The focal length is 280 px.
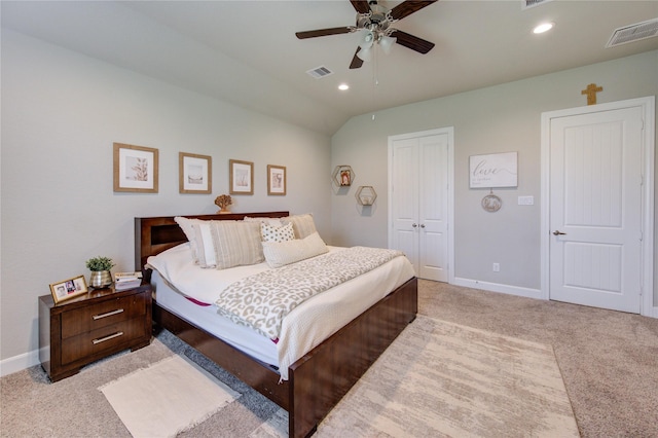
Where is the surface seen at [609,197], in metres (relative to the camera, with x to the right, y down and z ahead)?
(3.20, -0.24, 3.17)

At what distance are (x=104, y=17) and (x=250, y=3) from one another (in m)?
1.16

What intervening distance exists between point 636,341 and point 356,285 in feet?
8.69

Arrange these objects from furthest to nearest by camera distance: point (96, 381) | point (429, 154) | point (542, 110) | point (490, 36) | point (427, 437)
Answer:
1. point (429, 154)
2. point (542, 110)
3. point (490, 36)
4. point (96, 381)
5. point (427, 437)

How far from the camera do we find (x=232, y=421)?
1.62 meters

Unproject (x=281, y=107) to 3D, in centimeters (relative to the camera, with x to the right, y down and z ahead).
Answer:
(-69, -161, 400)

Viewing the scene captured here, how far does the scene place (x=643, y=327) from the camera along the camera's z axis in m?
2.75

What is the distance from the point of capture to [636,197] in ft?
9.98

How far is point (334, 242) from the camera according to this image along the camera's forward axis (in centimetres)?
537

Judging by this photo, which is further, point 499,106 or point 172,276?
point 499,106

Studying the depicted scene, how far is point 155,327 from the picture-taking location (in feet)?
9.02

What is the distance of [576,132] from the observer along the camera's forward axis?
3305mm

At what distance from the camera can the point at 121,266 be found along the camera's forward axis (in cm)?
266

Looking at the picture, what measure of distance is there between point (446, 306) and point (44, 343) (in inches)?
147

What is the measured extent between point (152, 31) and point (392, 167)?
351 cm

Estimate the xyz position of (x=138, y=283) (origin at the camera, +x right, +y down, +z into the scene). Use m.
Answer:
(-1.66, 0.56, 2.42)

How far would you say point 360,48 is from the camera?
2.29 metres

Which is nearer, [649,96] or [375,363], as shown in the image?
[375,363]

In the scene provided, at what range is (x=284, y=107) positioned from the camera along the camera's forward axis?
4.02 meters

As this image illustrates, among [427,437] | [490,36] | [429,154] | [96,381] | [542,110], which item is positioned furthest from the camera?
[429,154]

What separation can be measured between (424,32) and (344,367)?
2.89 meters

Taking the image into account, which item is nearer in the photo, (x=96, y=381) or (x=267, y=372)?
(x=267, y=372)

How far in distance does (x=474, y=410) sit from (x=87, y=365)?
2.79 m
